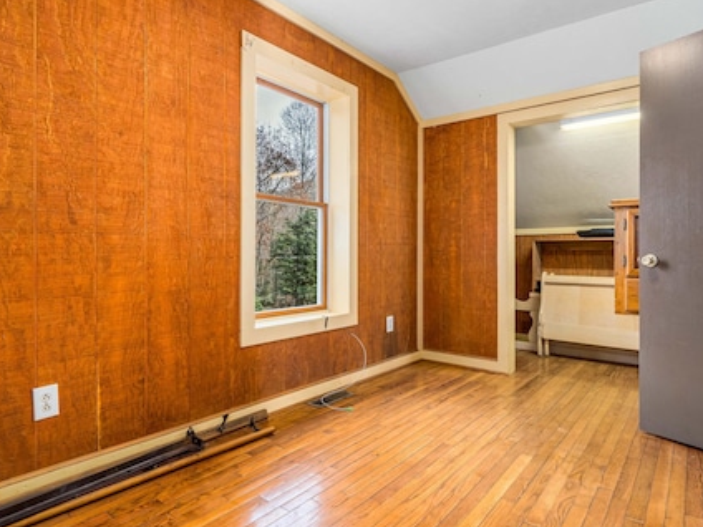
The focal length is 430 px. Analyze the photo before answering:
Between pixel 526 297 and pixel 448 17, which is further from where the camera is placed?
pixel 526 297

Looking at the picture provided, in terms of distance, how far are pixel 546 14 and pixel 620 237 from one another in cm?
183

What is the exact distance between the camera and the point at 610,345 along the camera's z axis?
3665 mm

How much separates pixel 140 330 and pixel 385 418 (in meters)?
1.40

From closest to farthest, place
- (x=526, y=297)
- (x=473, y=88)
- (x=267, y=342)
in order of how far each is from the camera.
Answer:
(x=267, y=342)
(x=473, y=88)
(x=526, y=297)

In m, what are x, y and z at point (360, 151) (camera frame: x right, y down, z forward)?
(0.08, -0.84, 3.25)

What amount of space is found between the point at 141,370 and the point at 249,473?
681 millimetres

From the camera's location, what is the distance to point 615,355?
3.77 meters

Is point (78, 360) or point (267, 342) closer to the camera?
point (78, 360)

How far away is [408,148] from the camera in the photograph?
3.75m

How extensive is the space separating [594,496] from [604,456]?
41 centimetres

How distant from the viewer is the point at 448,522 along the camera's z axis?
150 centimetres

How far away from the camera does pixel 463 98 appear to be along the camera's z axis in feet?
11.4

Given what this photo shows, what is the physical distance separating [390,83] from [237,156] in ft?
5.74

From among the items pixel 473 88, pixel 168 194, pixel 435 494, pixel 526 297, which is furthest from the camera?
pixel 526 297

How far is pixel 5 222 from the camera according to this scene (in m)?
1.67

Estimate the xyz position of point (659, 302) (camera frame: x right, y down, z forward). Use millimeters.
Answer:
(1602, 205, 2149)

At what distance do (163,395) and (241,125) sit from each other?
4.79 feet

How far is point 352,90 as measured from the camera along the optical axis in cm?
317

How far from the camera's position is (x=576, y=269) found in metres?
4.24

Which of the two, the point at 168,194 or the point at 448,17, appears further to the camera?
the point at 448,17

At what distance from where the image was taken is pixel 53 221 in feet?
5.82

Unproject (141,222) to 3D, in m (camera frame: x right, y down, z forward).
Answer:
(-0.95, -0.18, 2.03)
